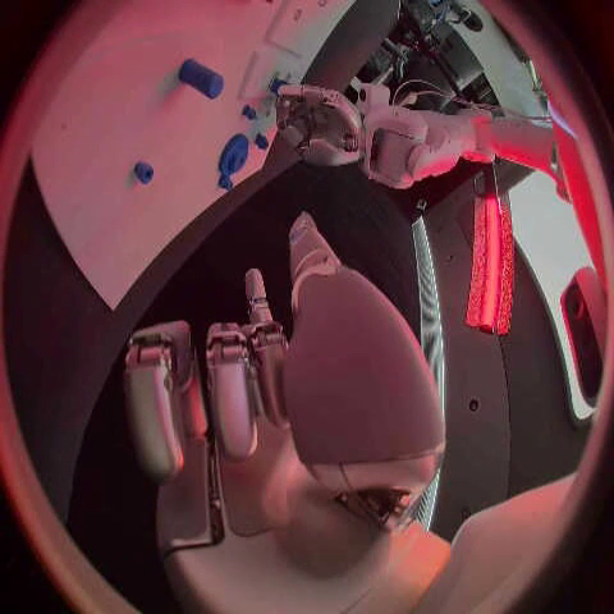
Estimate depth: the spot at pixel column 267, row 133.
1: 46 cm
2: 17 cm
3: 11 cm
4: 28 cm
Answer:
4
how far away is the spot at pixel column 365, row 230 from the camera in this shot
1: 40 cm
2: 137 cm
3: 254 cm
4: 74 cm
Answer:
2
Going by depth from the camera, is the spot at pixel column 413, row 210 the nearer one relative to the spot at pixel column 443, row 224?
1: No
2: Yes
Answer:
1
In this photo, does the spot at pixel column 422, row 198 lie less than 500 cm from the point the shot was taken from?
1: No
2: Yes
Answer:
2
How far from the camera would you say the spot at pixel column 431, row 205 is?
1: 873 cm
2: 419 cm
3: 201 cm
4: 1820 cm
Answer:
3
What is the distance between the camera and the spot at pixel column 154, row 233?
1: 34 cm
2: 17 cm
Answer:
2
